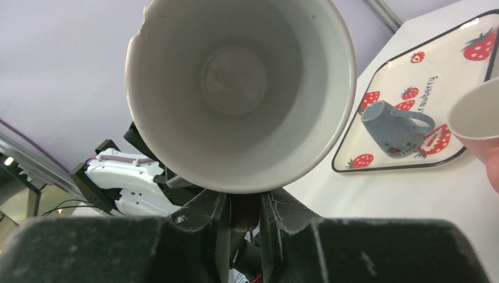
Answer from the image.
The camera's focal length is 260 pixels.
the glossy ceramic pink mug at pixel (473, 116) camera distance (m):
0.270
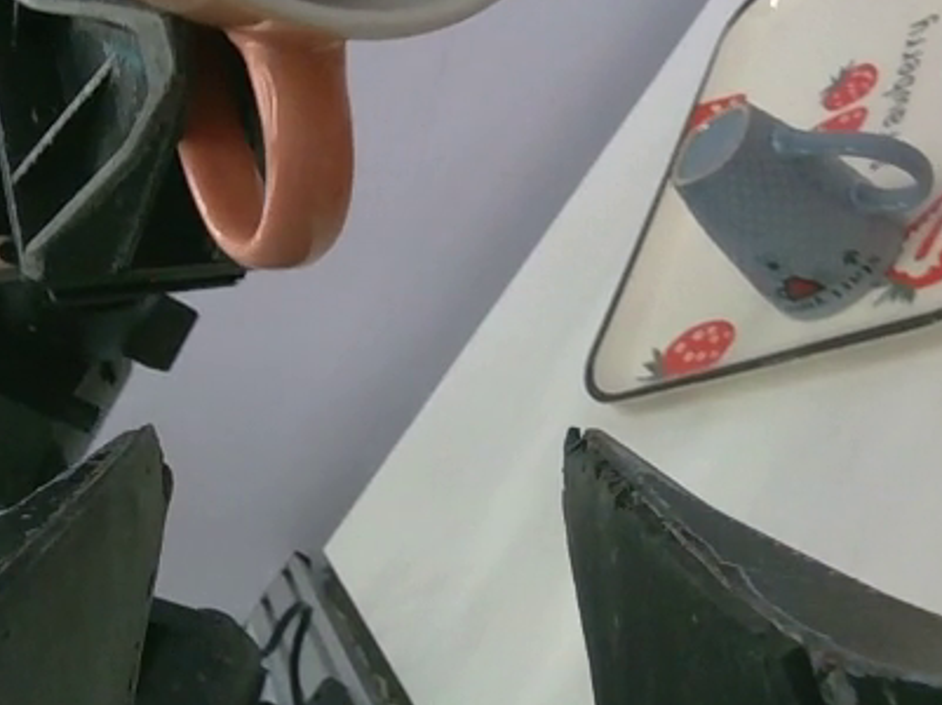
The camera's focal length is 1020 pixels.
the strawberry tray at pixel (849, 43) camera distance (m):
0.580
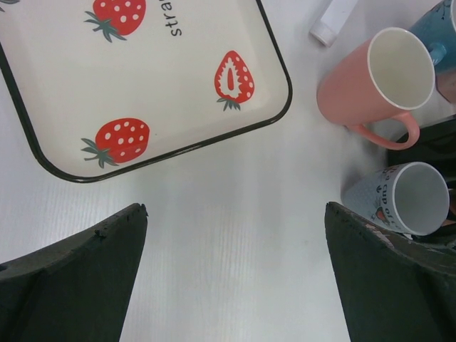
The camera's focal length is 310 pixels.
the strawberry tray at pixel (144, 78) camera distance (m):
0.310
